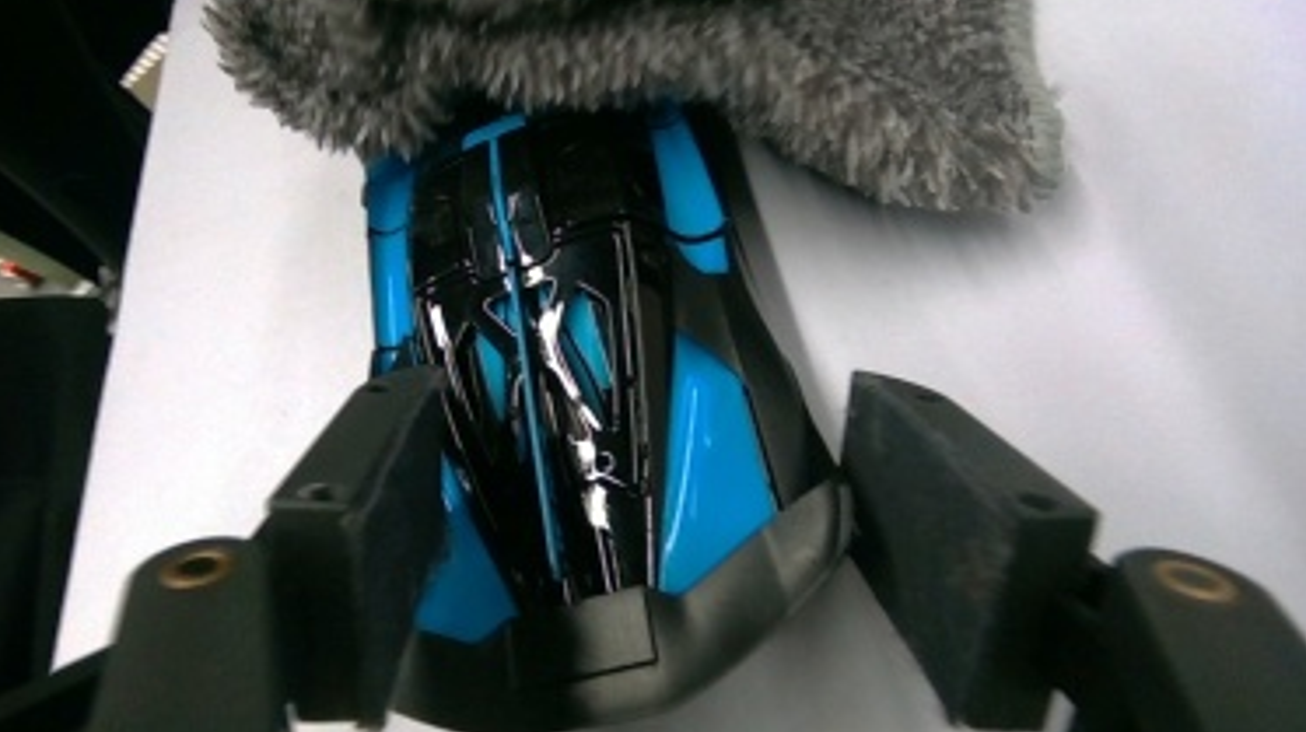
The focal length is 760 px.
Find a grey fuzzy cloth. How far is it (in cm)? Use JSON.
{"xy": [852, 47], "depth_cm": 13.2}
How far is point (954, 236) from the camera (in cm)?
12.6
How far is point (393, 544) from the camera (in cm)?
7.4
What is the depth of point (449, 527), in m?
0.091
